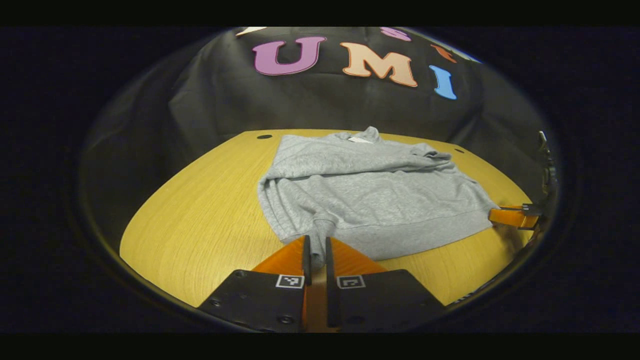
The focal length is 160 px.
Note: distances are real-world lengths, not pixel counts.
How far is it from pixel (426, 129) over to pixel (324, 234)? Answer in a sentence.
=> Measured in 3D, the distance from pixel (426, 129) to pixel (324, 234) is 77.7 cm.
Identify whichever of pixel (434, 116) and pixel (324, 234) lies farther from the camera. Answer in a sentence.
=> Between pixel (324, 234) and pixel (434, 116), the one that lies farther from the camera is pixel (434, 116).
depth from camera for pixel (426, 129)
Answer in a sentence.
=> The camera sees pixel (426, 129) at a depth of 61.1 cm.
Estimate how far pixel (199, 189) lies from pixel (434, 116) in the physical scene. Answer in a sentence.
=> A straight line from pixel (434, 116) to pixel (199, 189) would be 92.6 cm long.
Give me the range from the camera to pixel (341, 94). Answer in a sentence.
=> The estimated depth of pixel (341, 94) from the camera is 58.7 cm.
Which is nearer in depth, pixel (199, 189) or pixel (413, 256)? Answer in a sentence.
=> When pixel (199, 189) and pixel (413, 256) are compared by distance to the camera, the closer is pixel (413, 256).
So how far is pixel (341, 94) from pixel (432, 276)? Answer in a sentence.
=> The segment joining pixel (341, 94) and pixel (432, 276) has a length of 72.8 cm.
